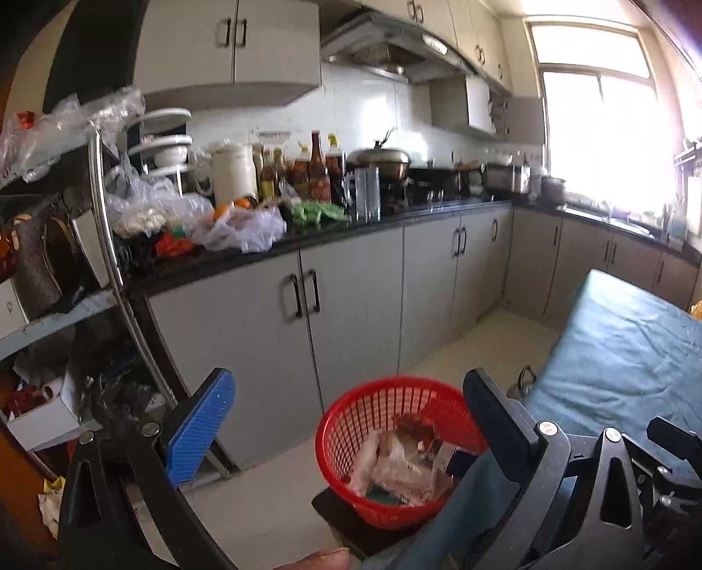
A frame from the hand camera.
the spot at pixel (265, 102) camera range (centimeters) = 86
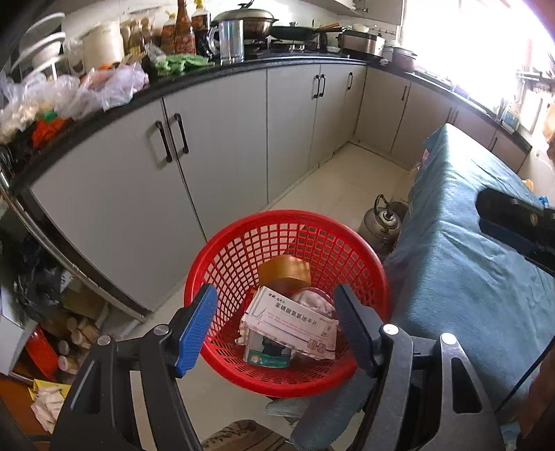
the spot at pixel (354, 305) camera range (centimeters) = 9
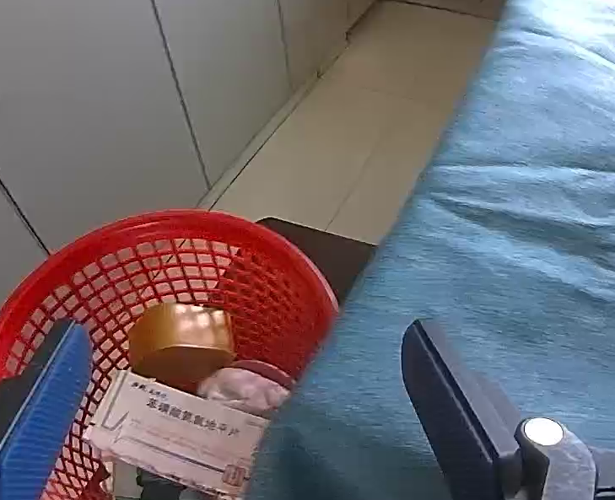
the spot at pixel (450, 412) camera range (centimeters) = 9
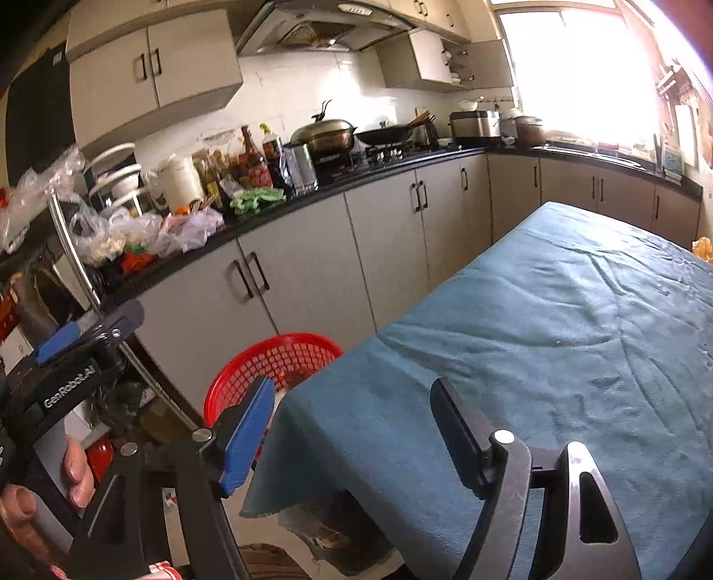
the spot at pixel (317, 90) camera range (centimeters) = 113
